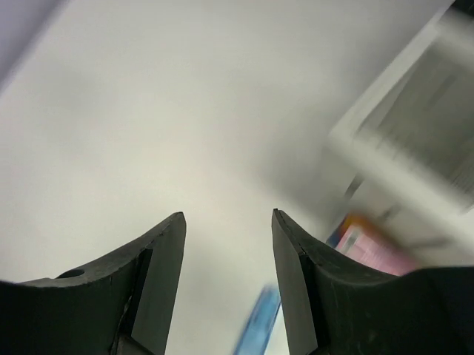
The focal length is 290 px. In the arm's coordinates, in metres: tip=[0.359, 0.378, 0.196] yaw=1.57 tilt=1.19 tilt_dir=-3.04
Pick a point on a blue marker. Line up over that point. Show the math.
Blue marker: pixel (252, 343)
Spot straight below the gripper: (272, 243)
Gap right in the image ~ -0.022 m
Gap up in the image ~ -0.092 m
Image right, in the arm's axes = (cos(yaw), sin(yaw)) = (cos(1.57), sin(1.57)) = (0.001, 1.000)
Image up, in the arm's axes = (-sin(yaw), cos(yaw)) = (-1.000, 0.001)
Move = gap right * image right + gap up * image up = -0.022 * (0.001, 1.000) + (-0.092) * (-1.000, 0.001) = (0.092, -0.022) m
Goal = tip + move = (0.359, 0.378) + (0.092, -0.022) = (0.451, 0.356) m
Distance to move = sqrt(0.092**2 + (-0.022)**2) = 0.095 m
Lined up before the move (within 0.02 m)? 0.095 >= 0.02, so no
